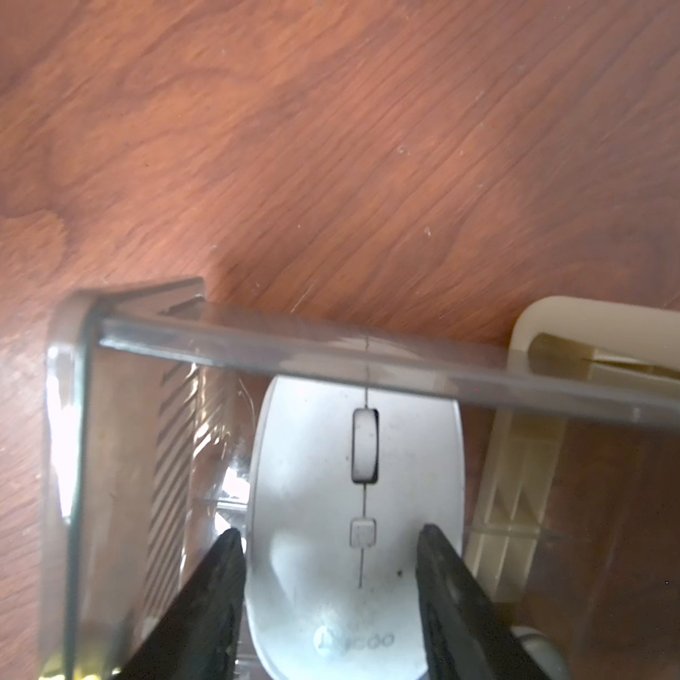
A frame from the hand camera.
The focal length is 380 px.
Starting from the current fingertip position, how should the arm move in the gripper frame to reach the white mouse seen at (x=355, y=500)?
Right 4 mm, up 15 mm, forward 3 mm.

